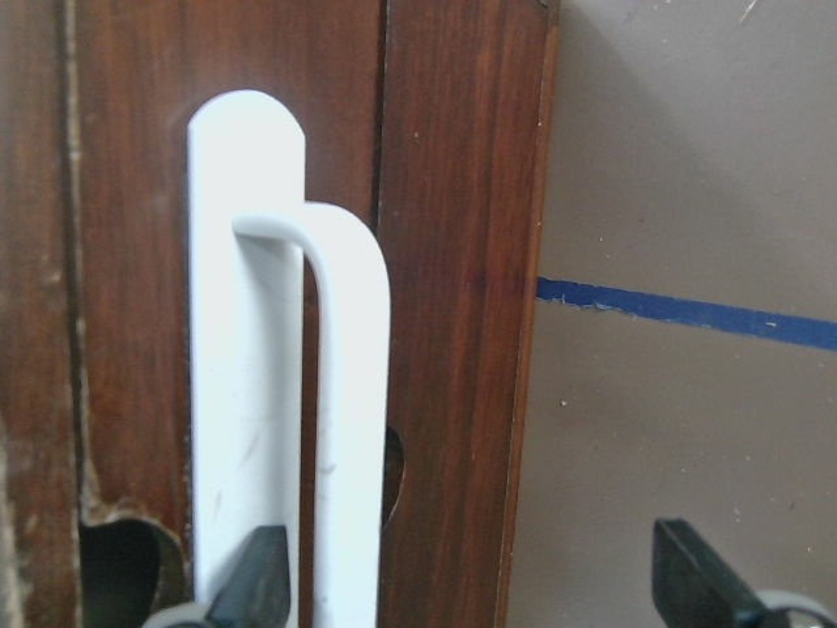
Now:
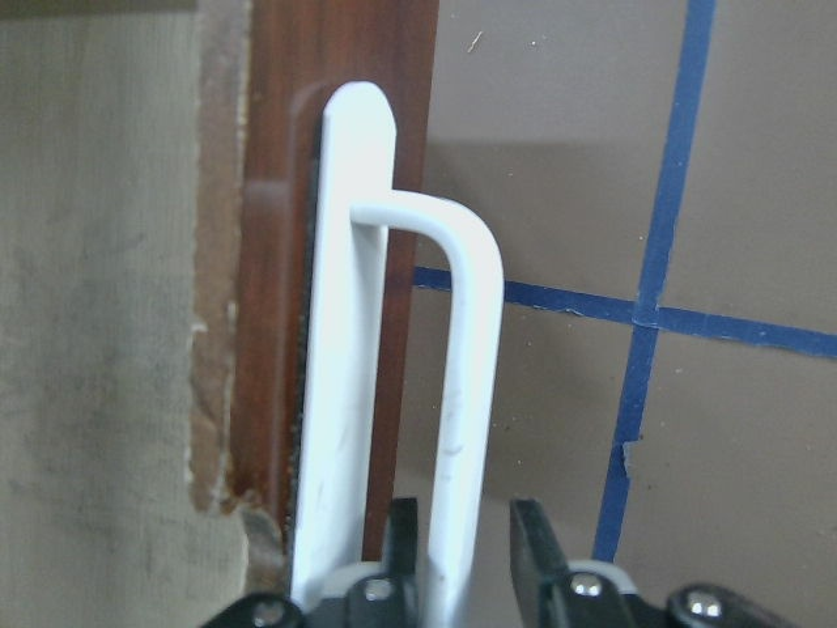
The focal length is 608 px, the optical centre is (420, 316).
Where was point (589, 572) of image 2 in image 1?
on the gripper
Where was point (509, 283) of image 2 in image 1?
[800, 319]
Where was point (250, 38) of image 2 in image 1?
moved
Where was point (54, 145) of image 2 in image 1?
hidden
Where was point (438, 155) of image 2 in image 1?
[695, 156]
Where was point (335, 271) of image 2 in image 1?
moved
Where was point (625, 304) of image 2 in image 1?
out of view
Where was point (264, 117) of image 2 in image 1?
moved
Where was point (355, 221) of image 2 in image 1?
moved
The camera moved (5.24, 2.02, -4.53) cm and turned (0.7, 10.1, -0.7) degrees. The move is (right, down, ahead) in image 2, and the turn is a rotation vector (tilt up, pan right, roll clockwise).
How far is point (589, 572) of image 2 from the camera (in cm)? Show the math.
Match in image 1: it moves with the camera, so can't triangulate
Estimated depth: about 11.7 cm
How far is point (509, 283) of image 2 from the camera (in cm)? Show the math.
Match in image 1: (800, 319)
Lens distortion: small
Without the rotation = (800, 319) rotated by (-0.7, -10.1, 0.7) degrees = (664, 329)
Parallax in x = 664 - 509 = 155 px
Pixels from centre = 664 - 420 = 244 px
Depth = (focal length * move right - pixels from centre * move ahead) / parallax = (608 * 5.24 - 244 * (-4.53)) / 155 = (3185.92 - (-1105.32)) / 155 = 4291.24 / 155 = 27.7 cm
